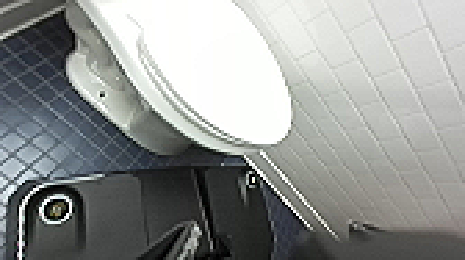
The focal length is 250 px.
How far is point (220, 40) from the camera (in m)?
0.599
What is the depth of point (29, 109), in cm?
72.1
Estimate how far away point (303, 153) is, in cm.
101.8
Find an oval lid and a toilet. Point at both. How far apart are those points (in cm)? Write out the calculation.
Oval lid: pixel (206, 51), depth ≈ 55.9 cm
Toilet: pixel (172, 67), depth ≈ 49.0 cm
Offset across the image ≈ 8.2 cm
Depth offset = 55.9 − 49.0 = 6.9 cm
Distance = √(offset across the image² + depth offset²) = √(8.2² + 6.9²) = 10.7 cm
